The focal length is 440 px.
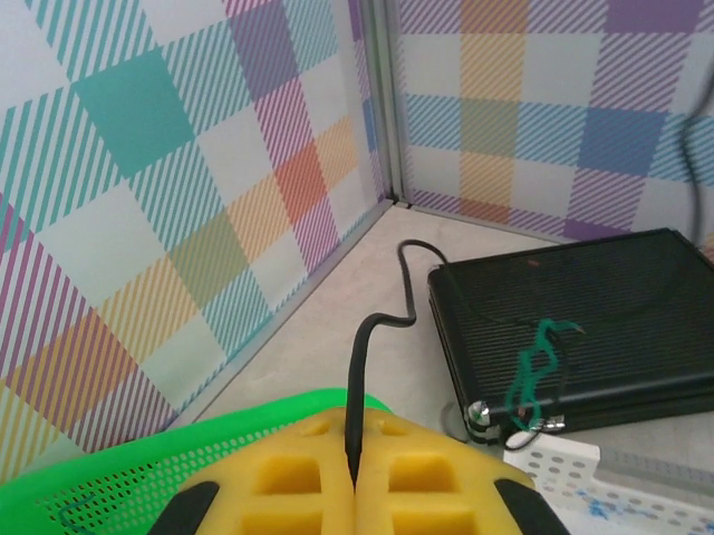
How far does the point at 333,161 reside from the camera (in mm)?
653

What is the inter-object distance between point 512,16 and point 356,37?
0.211m

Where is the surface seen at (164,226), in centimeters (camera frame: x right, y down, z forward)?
(-19.0, -4.3, 44.5)

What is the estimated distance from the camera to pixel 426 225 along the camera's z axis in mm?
691

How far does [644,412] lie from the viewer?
389mm

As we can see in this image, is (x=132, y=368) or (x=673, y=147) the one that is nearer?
(x=132, y=368)

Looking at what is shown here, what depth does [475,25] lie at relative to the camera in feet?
1.888

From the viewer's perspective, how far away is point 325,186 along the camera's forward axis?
653 millimetres

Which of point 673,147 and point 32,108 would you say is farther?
point 673,147

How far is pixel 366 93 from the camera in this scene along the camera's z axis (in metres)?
0.681

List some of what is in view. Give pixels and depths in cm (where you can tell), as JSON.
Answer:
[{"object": "black box", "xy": [602, 290], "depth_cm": 45.5}, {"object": "green strand", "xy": [536, 373]}, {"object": "thin black cable", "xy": [356, 380]}]

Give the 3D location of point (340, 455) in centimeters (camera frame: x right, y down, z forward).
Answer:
(-0.2, 3.0, 7.1)

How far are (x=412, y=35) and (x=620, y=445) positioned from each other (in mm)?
573

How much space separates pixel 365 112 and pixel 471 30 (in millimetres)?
190

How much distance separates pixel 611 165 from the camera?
1.939 ft

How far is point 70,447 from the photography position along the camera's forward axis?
420 millimetres

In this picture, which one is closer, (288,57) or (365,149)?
(288,57)

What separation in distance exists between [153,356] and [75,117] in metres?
0.249
